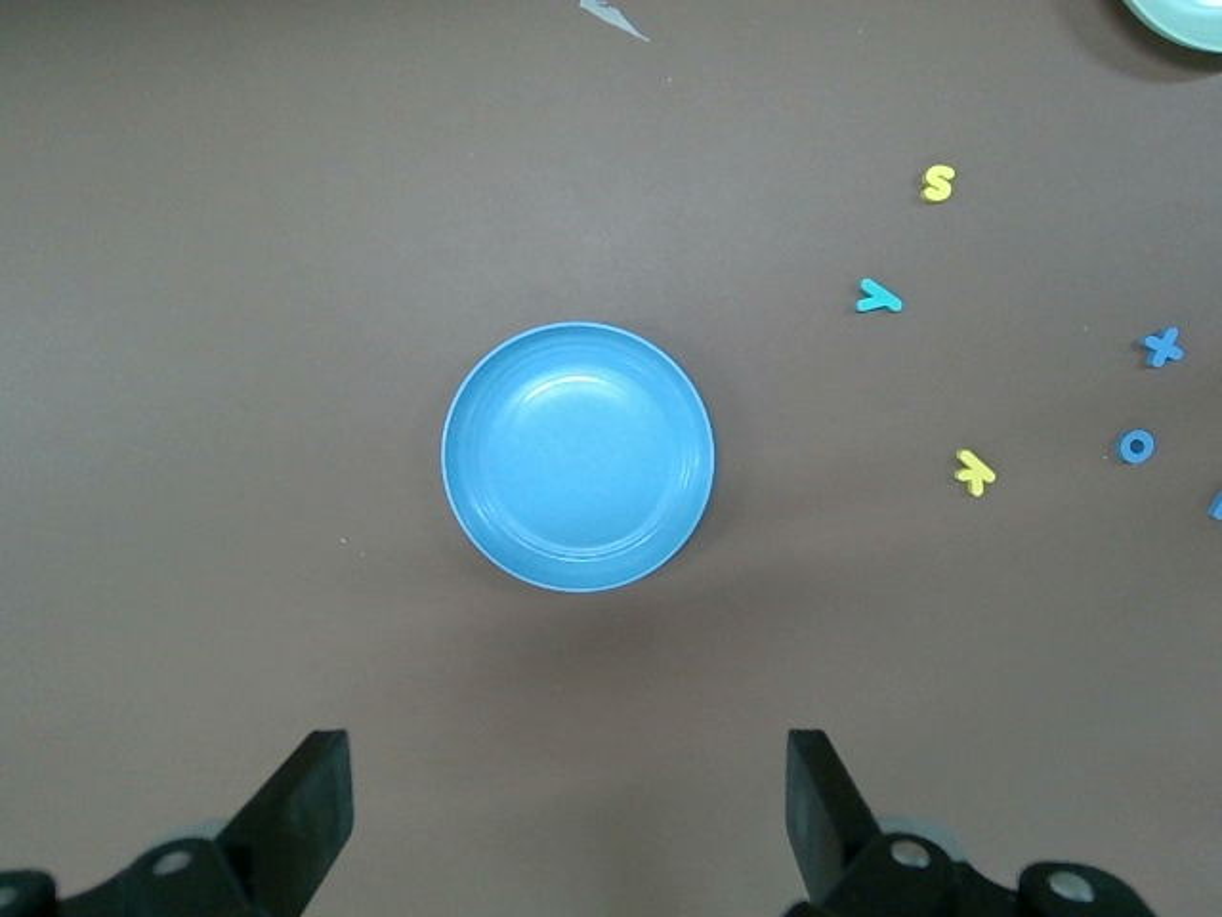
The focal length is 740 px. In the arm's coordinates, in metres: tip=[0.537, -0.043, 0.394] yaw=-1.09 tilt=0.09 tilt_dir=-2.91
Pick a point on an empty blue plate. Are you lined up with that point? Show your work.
Empty blue plate: pixel (577, 455)
Where the gripper would land: (614, 457)
Gap right in the image: about -0.027 m
Gap up in the image: about 0.002 m
Image right, in the arm's axes = (cos(yaw), sin(yaw)) = (cos(-1.09), sin(-1.09)) = (0.462, -0.887)
Image up, in the arm's axes = (-sin(yaw), cos(yaw)) = (0.887, 0.462)
Move = gap right * image right + gap up * image up = -0.027 * (0.462, -0.887) + 0.002 * (0.887, 0.462) = (-0.011, 0.025) m
Goal = tip + move = (0.537, -0.043) + (-0.011, 0.025) = (0.526, -0.018) m
Length of the move = sqrt((-0.011)^2 + 0.025^2) = 0.027 m
Lined up (within 0.02 m)? 0.027 >= 0.02, so no
